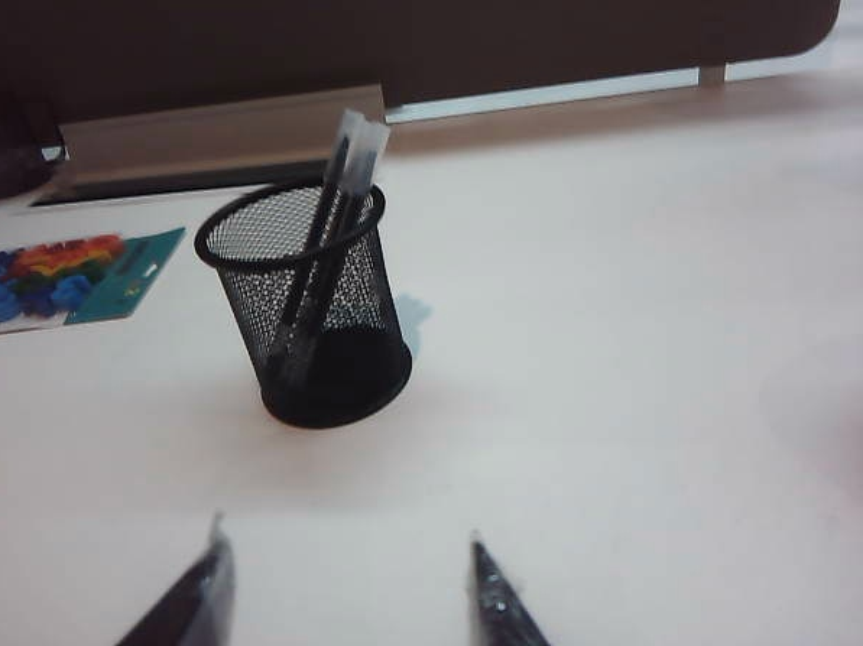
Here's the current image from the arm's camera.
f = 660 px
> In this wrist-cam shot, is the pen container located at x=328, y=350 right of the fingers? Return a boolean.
false
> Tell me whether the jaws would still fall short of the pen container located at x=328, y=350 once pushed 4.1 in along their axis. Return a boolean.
true
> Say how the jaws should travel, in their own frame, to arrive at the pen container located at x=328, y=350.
1.3 in to the left; 4.1 in down; 7.5 in forward
